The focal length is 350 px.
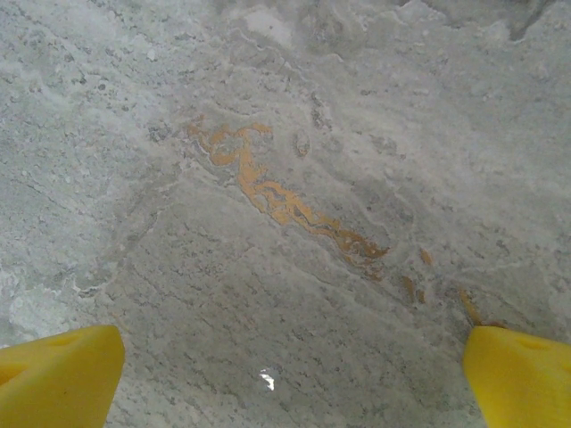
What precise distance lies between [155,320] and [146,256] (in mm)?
21

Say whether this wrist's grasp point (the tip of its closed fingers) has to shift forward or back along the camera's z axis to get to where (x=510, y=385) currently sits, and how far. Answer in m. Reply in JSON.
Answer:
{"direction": "back", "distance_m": 0.017}

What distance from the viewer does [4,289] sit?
0.418ft

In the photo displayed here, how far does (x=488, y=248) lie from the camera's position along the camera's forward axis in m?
0.092

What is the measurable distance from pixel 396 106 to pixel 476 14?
3.2 centimetres

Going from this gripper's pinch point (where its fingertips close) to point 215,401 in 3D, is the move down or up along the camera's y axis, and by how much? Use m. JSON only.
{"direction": "down", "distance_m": 0.024}

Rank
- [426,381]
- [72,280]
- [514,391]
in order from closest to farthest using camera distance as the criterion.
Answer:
[514,391], [426,381], [72,280]

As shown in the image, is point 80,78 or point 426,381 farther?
point 80,78

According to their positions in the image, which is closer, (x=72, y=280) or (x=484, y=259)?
(x=484, y=259)

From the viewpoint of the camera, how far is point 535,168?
9.0cm

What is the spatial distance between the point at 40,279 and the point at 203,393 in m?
0.072

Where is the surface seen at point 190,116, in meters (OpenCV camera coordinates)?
(-0.032, -0.031, 0.112)

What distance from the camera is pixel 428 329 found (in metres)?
0.095

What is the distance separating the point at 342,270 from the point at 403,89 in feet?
0.177

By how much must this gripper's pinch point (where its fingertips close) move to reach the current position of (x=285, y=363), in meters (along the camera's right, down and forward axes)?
(-0.003, 0.009, 0.011)

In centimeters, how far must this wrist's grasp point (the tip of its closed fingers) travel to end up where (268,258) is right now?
2.6

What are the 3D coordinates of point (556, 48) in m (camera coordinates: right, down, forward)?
(0.069, -0.043, 0.089)

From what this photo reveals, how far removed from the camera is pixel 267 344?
0.345ft

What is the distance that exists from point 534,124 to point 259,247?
3.23 inches

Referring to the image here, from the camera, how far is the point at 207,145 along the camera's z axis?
4.34 inches

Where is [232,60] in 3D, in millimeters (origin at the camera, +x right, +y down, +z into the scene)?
(-18, -48, 109)

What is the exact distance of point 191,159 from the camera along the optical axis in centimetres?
11.1

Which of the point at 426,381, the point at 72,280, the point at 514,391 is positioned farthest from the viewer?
the point at 72,280

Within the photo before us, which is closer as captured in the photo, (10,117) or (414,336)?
(414,336)

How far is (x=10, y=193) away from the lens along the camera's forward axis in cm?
12.7

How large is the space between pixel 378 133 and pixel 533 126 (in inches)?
1.54

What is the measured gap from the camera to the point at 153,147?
0.375 ft
